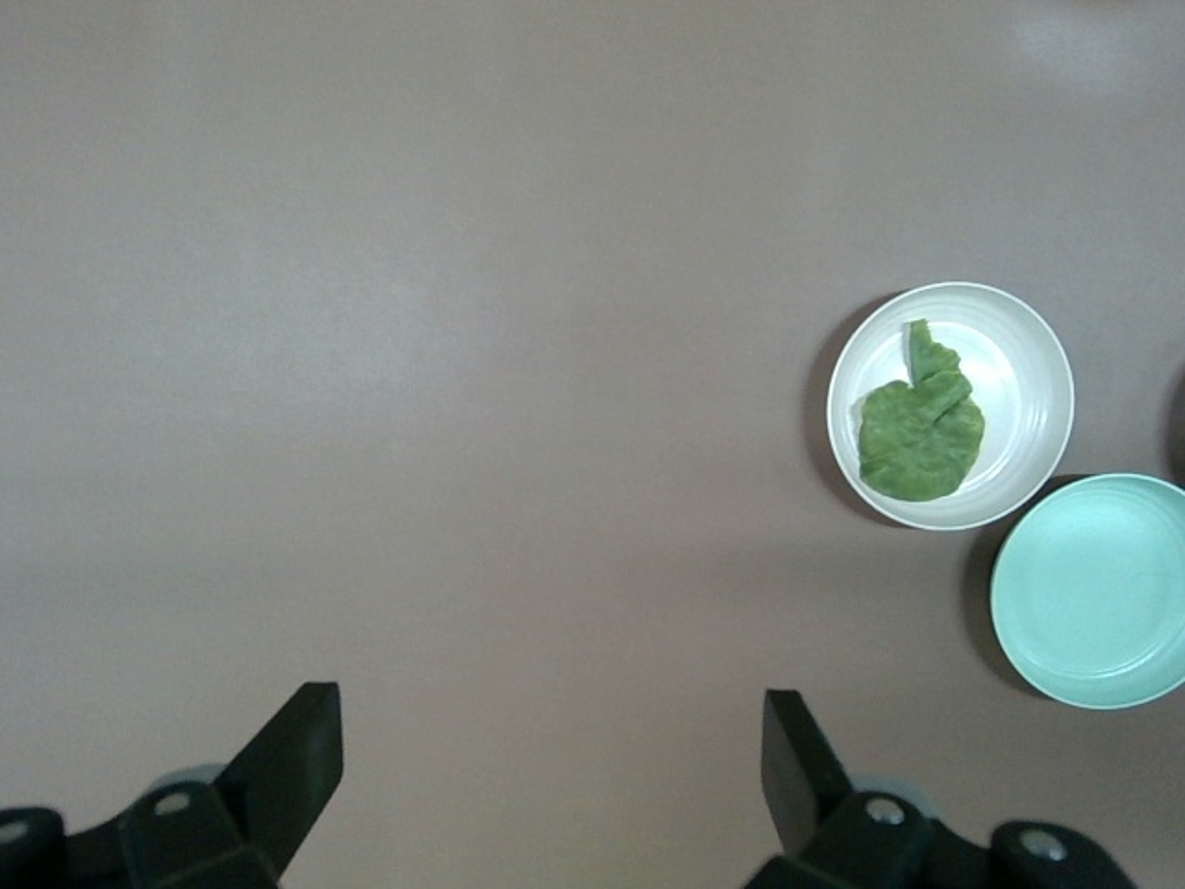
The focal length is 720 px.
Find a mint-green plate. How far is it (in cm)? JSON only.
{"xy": [1087, 578], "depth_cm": 59.9}
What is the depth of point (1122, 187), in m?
0.577
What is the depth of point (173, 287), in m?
0.582
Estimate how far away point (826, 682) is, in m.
0.614
